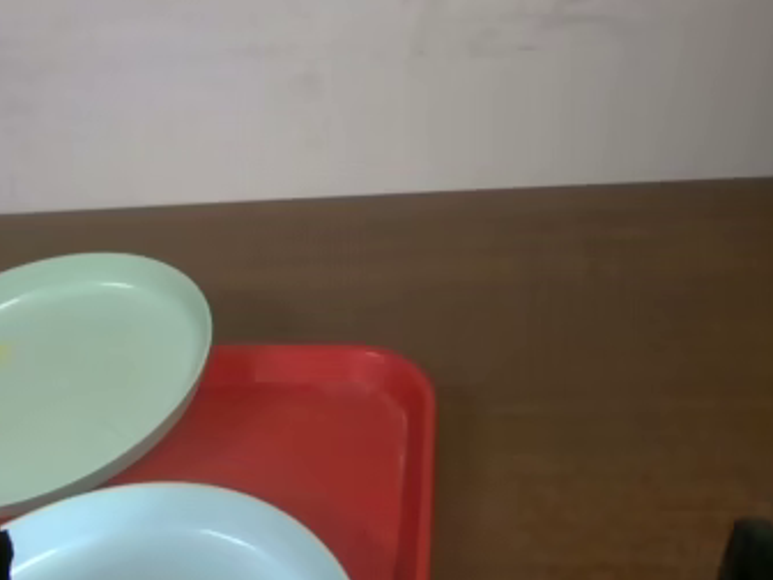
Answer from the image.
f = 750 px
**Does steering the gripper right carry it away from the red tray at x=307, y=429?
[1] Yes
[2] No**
1

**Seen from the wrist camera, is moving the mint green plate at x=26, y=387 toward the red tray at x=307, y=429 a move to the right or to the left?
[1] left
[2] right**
2

